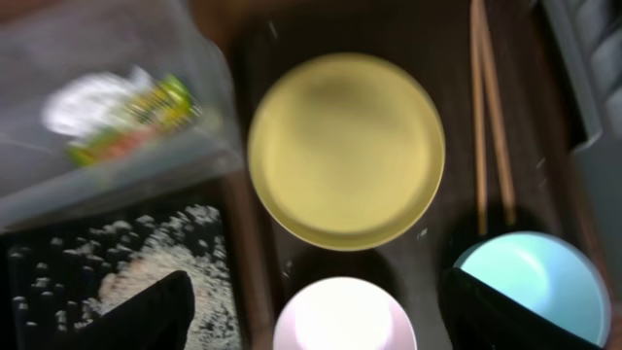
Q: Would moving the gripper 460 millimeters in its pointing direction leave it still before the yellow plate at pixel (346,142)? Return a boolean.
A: False
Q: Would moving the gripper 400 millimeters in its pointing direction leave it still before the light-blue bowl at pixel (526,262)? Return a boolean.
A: False
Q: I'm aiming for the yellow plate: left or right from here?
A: Right
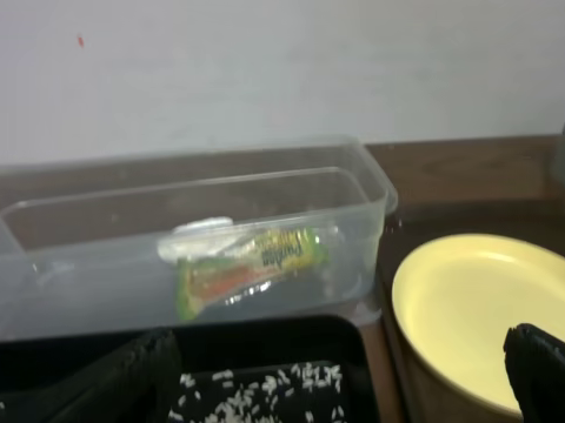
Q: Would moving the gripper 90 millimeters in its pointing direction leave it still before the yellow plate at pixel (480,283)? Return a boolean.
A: True
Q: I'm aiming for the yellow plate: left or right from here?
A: Right
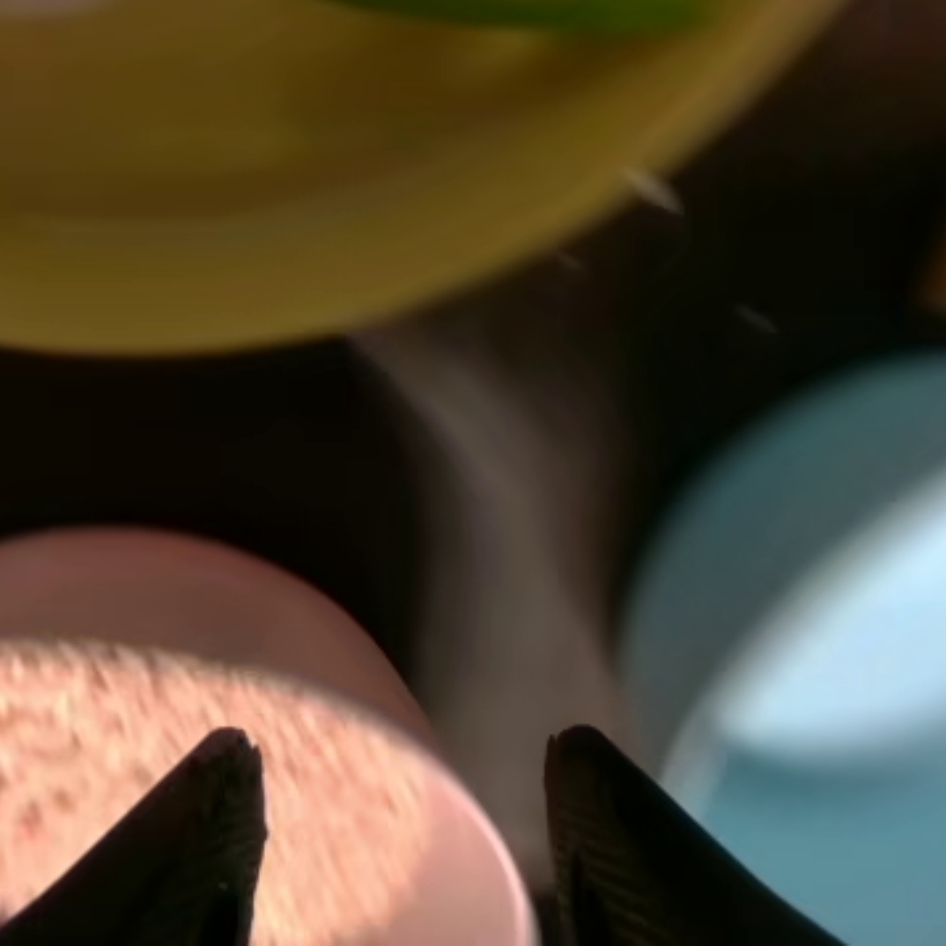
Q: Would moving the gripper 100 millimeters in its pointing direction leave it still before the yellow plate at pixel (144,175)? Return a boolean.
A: False
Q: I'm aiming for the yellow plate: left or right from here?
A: Left
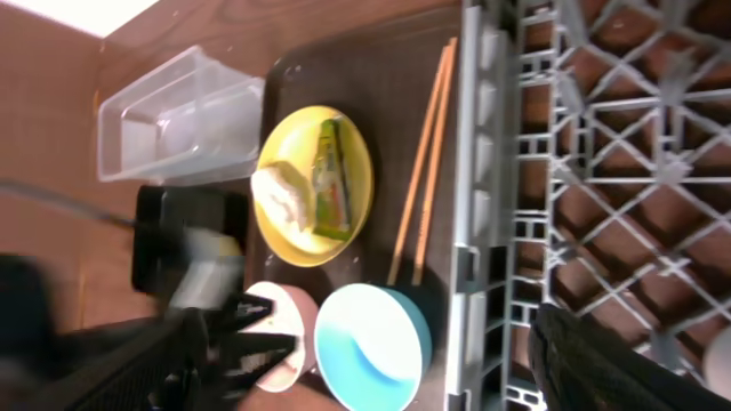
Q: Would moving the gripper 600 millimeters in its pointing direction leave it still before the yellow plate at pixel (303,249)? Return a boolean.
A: False
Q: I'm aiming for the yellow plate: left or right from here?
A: Left
